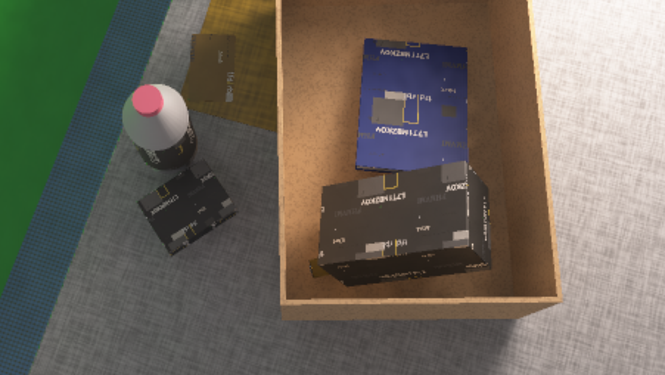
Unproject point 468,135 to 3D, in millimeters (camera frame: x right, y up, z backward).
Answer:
(157, 61, -1094)

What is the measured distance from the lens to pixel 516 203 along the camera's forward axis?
1.027 metres

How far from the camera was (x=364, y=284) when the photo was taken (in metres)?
1.016

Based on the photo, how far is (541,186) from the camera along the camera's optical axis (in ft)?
3.038

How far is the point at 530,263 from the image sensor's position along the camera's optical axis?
0.980 m

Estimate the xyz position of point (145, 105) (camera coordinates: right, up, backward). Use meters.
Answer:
(-0.186, 0.081, -0.910)

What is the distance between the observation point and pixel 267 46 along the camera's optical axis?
111.1cm

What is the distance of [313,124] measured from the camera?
1.088 metres

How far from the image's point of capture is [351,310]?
940mm

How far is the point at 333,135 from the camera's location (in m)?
1.087

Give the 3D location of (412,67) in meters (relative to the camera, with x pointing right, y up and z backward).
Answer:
(0.093, 0.140, -1.088)

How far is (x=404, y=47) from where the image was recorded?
1.101 meters
